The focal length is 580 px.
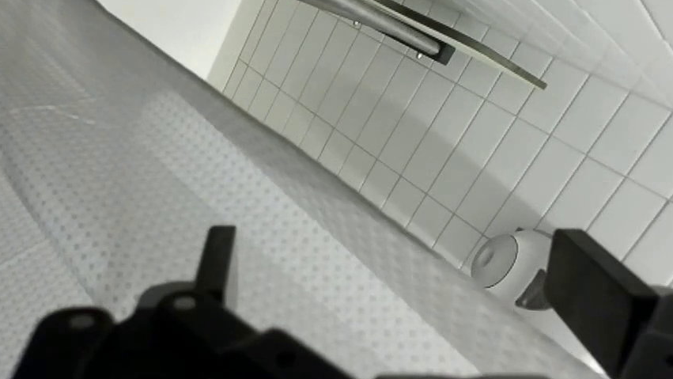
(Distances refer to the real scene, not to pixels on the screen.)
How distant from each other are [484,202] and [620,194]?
0.802 feet

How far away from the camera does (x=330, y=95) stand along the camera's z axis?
4.660ft

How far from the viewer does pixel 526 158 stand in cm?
111.6

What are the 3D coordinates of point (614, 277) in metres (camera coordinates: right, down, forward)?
(0.062, 0.020, 0.137)

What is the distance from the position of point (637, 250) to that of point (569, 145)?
8.18 inches

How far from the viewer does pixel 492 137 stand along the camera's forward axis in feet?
3.800

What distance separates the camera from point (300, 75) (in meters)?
1.480

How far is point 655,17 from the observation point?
0.467 m

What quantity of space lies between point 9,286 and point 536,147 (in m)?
0.922

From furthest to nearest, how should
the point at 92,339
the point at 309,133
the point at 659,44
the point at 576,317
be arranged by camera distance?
the point at 309,133 > the point at 659,44 > the point at 576,317 > the point at 92,339

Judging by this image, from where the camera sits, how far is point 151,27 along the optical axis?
4.825 ft

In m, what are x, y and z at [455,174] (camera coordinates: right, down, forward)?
(0.243, -0.031, 1.214)

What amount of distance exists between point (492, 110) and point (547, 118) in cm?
10.8

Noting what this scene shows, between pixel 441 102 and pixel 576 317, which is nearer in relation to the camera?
pixel 576 317

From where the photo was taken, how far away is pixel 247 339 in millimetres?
97

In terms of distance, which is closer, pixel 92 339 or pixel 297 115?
pixel 92 339

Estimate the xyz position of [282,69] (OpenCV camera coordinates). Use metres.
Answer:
(-0.143, -0.317, 1.521)

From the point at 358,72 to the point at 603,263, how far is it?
1.258 meters

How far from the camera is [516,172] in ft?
3.711

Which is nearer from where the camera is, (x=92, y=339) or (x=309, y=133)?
(x=92, y=339)

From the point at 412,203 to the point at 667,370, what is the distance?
1198mm

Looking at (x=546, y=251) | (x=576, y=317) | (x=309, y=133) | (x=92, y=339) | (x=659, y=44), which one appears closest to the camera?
(x=92, y=339)

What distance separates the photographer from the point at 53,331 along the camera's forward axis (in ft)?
0.328
